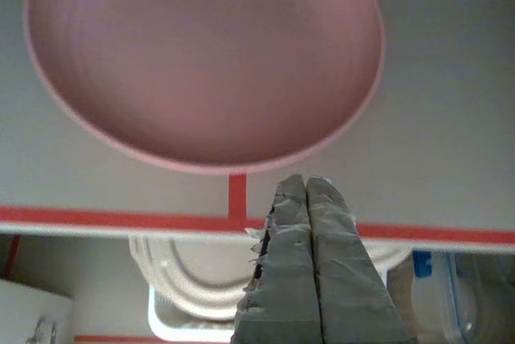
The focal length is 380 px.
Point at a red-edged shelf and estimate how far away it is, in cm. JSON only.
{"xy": [481, 235], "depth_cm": 22.0}
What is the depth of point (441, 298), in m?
0.437
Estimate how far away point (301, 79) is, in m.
0.217
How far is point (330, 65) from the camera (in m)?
0.221
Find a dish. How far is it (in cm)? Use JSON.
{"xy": [205, 81], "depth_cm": 21.0}
